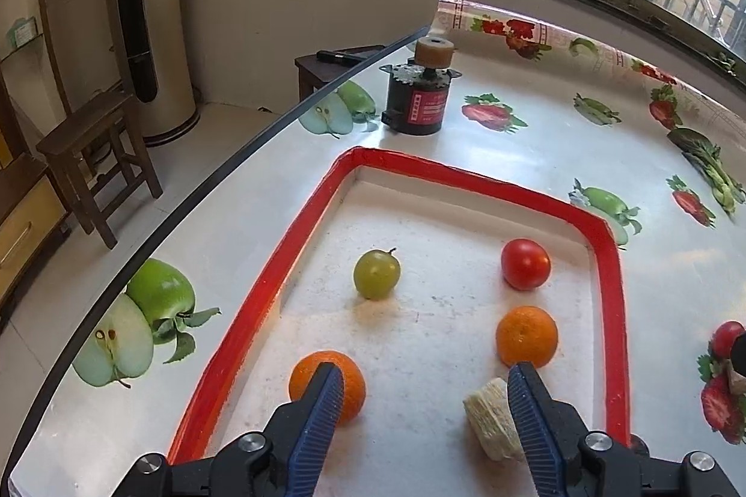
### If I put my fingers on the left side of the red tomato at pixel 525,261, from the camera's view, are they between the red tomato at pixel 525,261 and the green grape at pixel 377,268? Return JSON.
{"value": "yes"}

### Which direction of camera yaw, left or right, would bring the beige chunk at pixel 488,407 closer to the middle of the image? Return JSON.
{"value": "right"}

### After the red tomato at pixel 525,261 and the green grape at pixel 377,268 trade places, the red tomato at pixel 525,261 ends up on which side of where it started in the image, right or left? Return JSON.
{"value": "left"}

